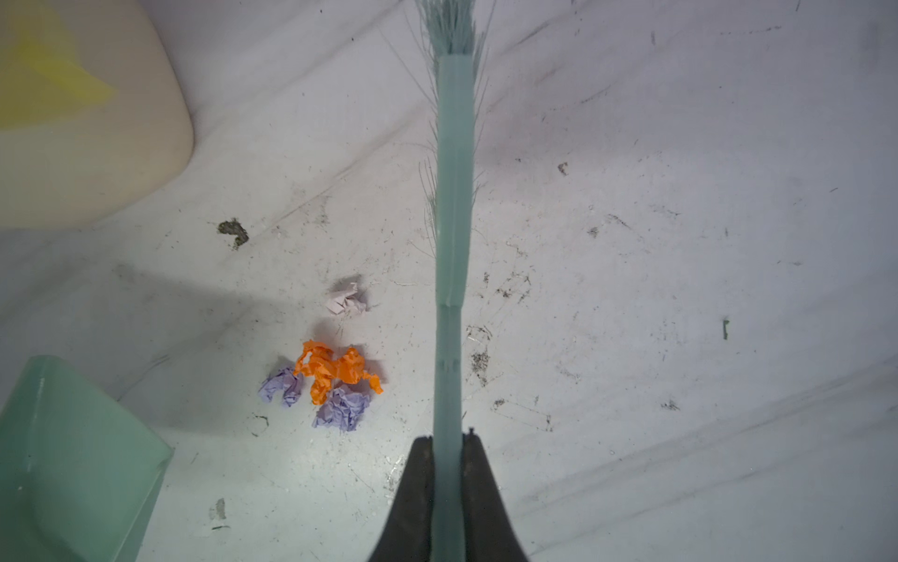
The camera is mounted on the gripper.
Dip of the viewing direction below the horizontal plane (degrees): 85
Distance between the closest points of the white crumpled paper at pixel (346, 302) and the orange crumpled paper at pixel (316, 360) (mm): 26
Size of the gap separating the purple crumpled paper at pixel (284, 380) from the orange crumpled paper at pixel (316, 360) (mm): 10
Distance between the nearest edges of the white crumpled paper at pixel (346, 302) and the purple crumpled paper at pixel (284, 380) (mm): 65
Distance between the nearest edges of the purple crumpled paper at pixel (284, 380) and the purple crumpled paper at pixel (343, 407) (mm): 23
